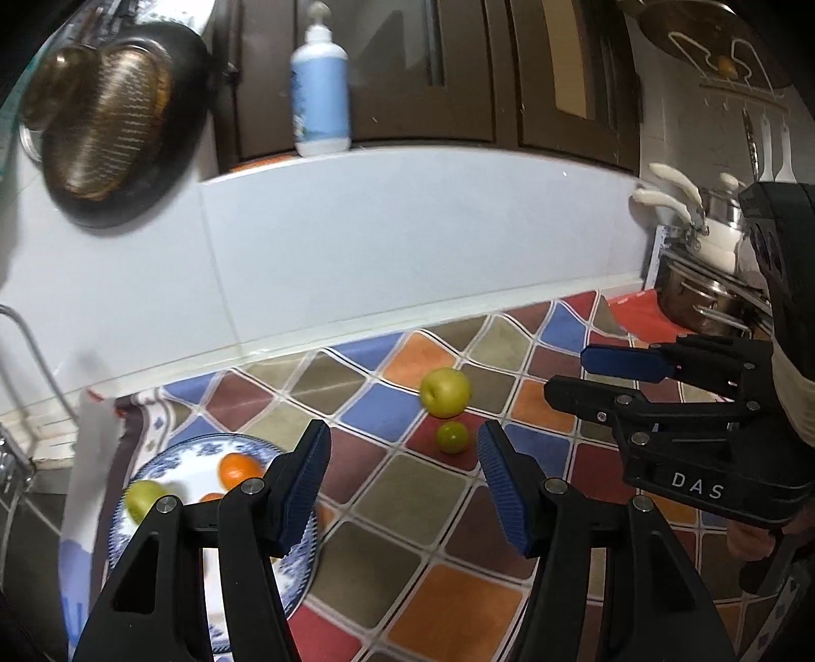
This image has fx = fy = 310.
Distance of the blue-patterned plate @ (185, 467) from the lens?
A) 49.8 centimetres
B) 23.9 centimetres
B
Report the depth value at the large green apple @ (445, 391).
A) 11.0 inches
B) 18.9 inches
A
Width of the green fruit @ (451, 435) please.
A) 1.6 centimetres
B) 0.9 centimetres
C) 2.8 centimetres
C
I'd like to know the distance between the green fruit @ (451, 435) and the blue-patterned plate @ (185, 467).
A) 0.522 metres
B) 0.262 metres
B
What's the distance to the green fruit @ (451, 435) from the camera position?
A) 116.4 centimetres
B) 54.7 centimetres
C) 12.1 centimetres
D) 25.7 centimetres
D
